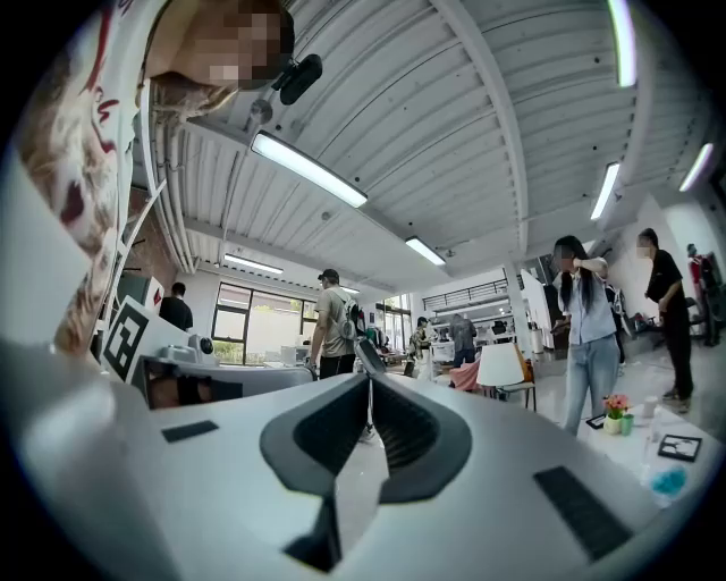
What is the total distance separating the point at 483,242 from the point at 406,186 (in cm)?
227.8

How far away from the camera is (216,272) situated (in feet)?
12.402

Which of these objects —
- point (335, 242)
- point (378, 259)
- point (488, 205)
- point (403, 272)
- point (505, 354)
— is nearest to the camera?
point (505, 354)

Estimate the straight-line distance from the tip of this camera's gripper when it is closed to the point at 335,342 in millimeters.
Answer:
1564

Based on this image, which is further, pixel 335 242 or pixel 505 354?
pixel 335 242

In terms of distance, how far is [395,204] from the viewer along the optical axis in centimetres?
231.5

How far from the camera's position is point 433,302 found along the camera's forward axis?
21.625ft

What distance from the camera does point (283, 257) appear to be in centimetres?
332.0

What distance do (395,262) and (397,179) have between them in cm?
228.3

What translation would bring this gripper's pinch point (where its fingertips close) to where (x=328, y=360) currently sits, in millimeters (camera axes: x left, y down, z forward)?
(379, 636, 1472)

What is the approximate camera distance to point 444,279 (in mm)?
4907

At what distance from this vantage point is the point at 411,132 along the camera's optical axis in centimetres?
132.4

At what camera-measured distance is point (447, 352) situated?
371.3 cm

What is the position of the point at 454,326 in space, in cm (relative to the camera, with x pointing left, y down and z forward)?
(-173.7, 73.5, 319.6)

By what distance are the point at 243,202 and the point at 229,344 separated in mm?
3985

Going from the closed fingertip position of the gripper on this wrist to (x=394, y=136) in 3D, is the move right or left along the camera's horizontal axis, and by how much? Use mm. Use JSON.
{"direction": "right", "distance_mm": 273}

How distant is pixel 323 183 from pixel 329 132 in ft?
1.776

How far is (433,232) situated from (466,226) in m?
0.605

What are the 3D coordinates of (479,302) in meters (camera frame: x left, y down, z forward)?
(-2.689, 0.306, 3.712)

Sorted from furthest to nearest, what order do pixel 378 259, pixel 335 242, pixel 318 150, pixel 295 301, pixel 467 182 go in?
pixel 295 301
pixel 378 259
pixel 335 242
pixel 467 182
pixel 318 150

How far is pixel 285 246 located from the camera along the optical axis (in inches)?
128.33

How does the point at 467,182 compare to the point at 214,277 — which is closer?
the point at 467,182

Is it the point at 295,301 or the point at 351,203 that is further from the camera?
the point at 295,301

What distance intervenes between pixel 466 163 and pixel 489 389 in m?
3.061

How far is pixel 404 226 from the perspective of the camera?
2775 mm

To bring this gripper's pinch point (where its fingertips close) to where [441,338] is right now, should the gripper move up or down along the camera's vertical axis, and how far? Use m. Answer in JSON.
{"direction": "down", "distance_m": 1.183}

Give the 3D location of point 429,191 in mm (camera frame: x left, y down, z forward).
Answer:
(-830, -1334, 2057)
